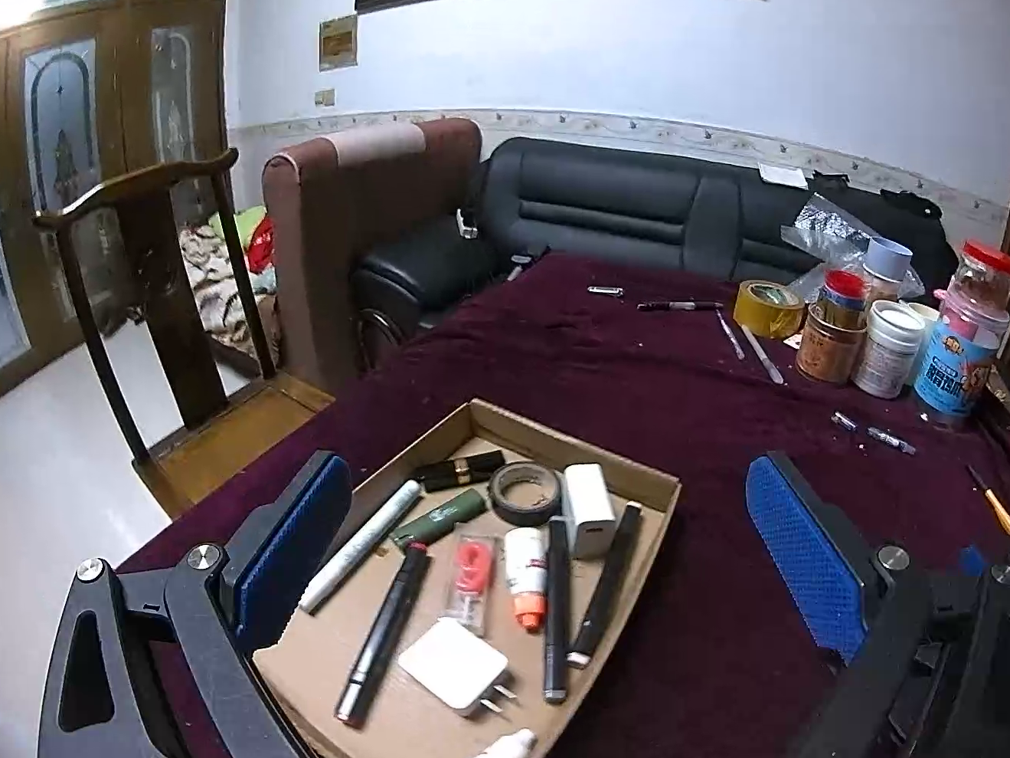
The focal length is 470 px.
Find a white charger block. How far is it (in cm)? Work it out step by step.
Pixel: (586, 497)
Opposite edges: (563, 515), (612, 506)
Apparent size = sqrt((612 - 563)**2 + (515 - 506)**2) = 50 px
True size ~ 3.4 cm
Distance = focal length * true size / apparent size = 470 * 3.4 / 50 = 32.0 cm
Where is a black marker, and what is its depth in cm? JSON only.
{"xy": [607, 590], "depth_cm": 27.5}
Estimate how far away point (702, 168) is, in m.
1.507
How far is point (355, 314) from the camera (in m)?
1.489
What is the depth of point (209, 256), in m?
1.768
